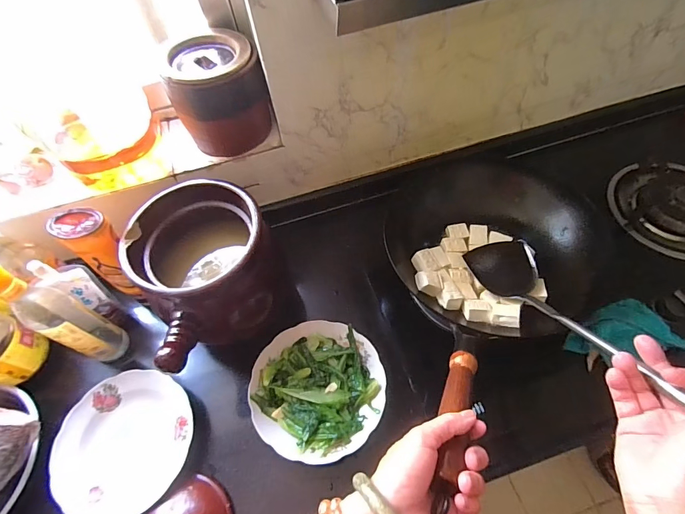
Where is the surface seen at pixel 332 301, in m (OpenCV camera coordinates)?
(-0.027, 0.125, 1.060)

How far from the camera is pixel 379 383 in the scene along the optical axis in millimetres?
566

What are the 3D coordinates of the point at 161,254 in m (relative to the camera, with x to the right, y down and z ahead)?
(-0.268, -0.004, 0.564)

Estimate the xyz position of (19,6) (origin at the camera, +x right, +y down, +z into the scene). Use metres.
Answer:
(-0.454, -0.352, 0.535)

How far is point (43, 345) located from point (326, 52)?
65.9 centimetres

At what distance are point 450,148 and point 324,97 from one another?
341 millimetres

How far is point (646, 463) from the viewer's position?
30.6cm

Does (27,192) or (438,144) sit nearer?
(27,192)

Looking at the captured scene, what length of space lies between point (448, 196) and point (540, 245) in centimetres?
18.1

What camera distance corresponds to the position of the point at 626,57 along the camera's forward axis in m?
0.768

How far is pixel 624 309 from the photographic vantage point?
0.618 meters

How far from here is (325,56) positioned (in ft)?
1.774

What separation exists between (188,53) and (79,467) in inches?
24.72

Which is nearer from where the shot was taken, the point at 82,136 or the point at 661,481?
the point at 661,481

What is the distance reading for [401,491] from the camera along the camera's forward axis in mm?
308

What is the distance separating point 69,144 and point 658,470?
84.0 centimetres

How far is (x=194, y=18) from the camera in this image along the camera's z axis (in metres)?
0.603

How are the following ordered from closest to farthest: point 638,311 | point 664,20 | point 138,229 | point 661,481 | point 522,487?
point 661,481 → point 138,229 → point 638,311 → point 664,20 → point 522,487

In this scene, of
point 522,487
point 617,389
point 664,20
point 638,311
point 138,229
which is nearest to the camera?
point 617,389

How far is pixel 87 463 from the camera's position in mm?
557

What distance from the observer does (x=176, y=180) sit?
0.641 m

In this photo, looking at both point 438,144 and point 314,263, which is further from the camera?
point 314,263

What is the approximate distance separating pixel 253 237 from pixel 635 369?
0.441 m
